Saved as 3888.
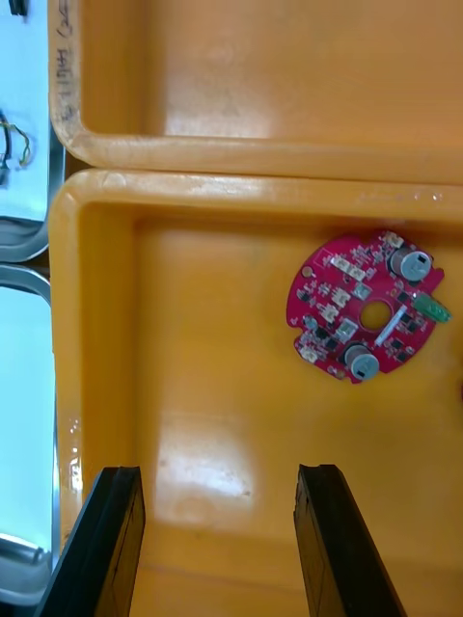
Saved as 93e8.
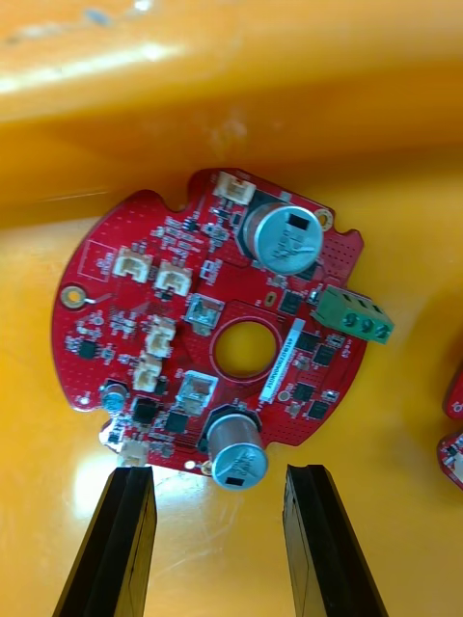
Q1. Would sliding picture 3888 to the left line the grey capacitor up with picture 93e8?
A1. yes

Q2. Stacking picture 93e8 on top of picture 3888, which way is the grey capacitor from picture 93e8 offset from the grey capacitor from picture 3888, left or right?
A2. left

